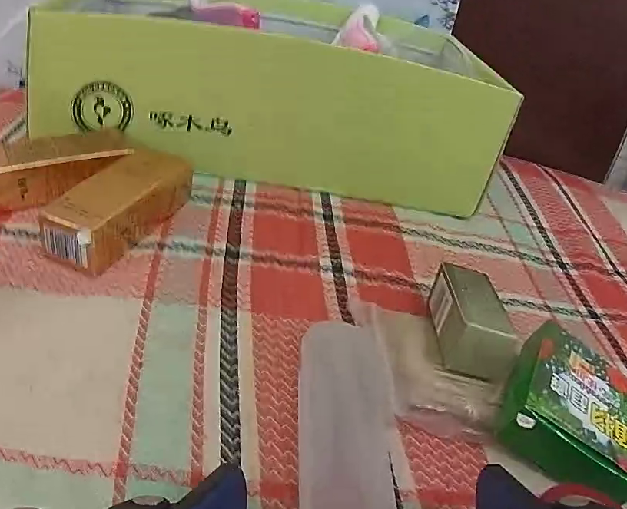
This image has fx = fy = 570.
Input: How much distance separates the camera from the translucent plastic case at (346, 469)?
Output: 17.3 centimetres.
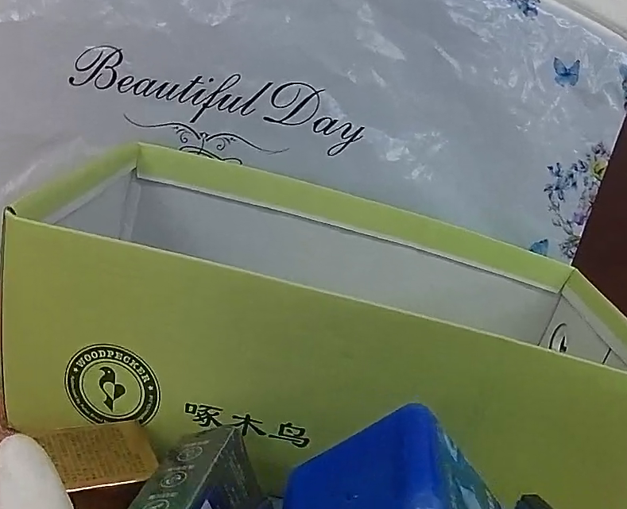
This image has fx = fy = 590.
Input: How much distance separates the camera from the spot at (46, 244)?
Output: 18.3 centimetres.
